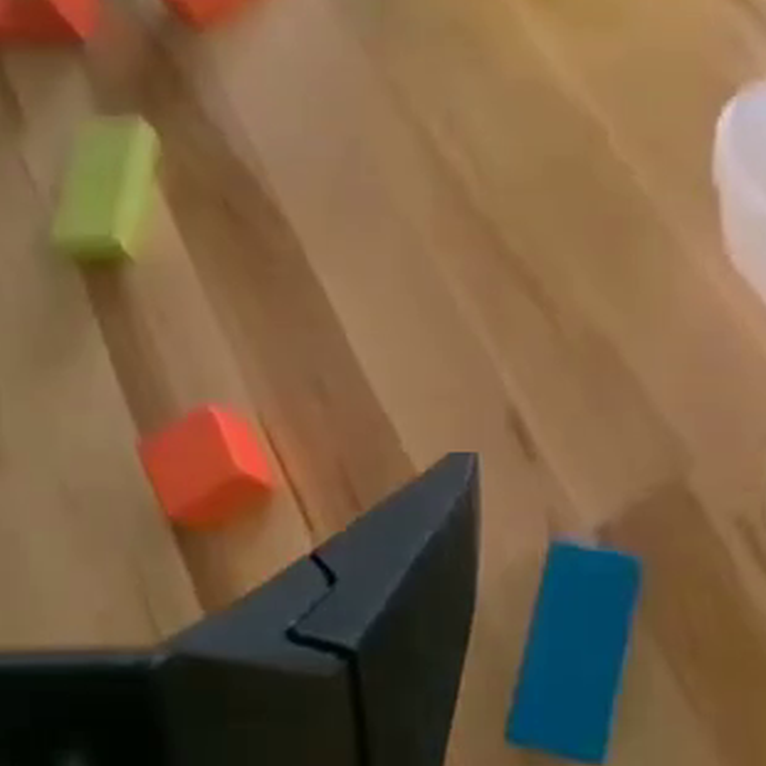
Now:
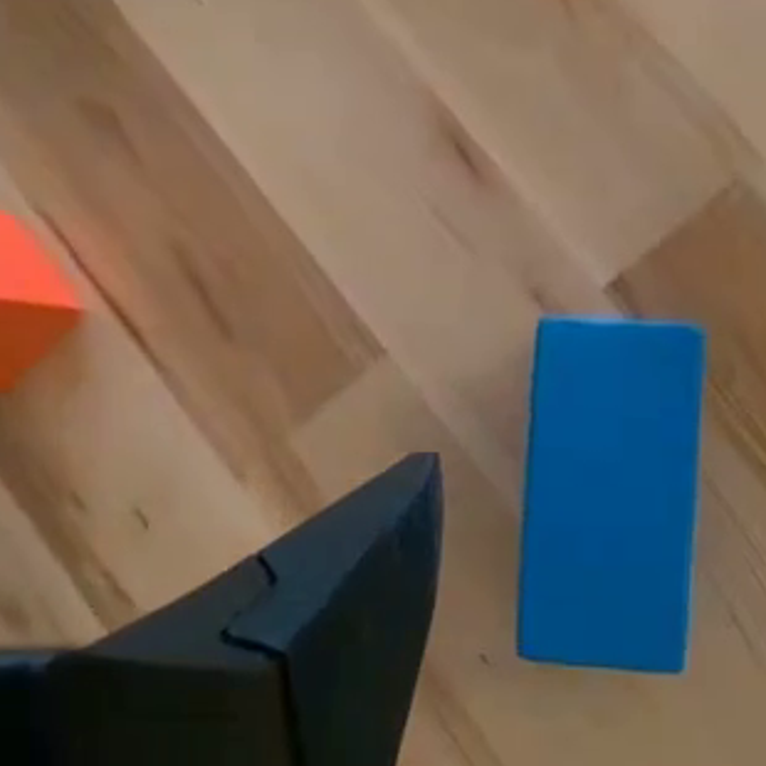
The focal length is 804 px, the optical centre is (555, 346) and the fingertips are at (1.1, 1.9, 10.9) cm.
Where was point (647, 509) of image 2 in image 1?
[595, 657]
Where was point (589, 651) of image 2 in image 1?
[550, 739]
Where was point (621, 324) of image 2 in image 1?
[596, 550]
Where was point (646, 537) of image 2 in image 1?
[592, 674]
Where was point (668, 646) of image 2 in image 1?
[597, 744]
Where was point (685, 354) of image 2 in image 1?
[630, 573]
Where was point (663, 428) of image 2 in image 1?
[611, 611]
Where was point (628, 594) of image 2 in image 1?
[578, 707]
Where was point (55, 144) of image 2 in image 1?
[282, 389]
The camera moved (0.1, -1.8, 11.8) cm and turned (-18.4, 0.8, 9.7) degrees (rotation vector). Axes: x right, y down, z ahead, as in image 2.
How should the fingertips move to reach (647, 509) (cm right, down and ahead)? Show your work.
In image 1: (595, 657)
Lens distortion: small
Without the rotation = (595, 657) rotated by (18.4, -0.8, -9.7) degrees = (609, 376)
Parallax in y = 376 - 509 = -133 px
Pixels from centre = 376 - 346 = 30 px
Depth = (focal length · move down - pixels from centre · move ahead) / parallax = (804 · (-1.8) - 30 · 11.8) / (-133) = (-1447.2 - 354) / (-133) = -1801.2 / (-133) = 13.5 cm
Right of the camera = (x - centre x) · depth / focal length = (647 - 555) · 13.5 / 804 = 1.5 cm
Down from the camera = (y - centre y) · depth / focal length = (509 - 346) · 13.5 / 804 = 2.7 cm
From the fingertips = (right, down, depth) - fingertips = (1.5, 2.7, 13.5) - (1.1, 1.9, 10.9) = (0.4, 0.8, 2.6) cm
Would the fingertips close on that exact spot? no
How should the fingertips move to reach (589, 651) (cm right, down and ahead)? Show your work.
In image 1: (550, 739)
Lens distortion: small
Without the rotation = (550, 739) rotated by (18.4, -0.8, -9.7) degrees = (579, 452)
Parallax in y = 452 - 651 = -199 px
Pixels from centre = 452 - 346 = 106 px
Depth = (focal length · move down - pixels from centre · move ahead) / parallax = (804 · (-1.8) - 106 · 11.8) / (-199) = (-1447.2 - 1250.8) / (-199) = -2698 / (-199) = 13.6 cm
Right of the camera = (x - centre x) · depth / focal length = (589 - 555) · 13.6 / 804 = 0.6 cm
Down from the camera = (y - centre y) · depth / focal length = (651 - 346) · 13.6 / 804 = 5.2 cm
From the fingertips = (right, down, depth) - fingertips = (0.6, 5.2, 13.6) - (1.1, 1.9, 10.9) = (-0.5, 3.3, 2.7) cm
Would the fingertips close on that exact spot? no
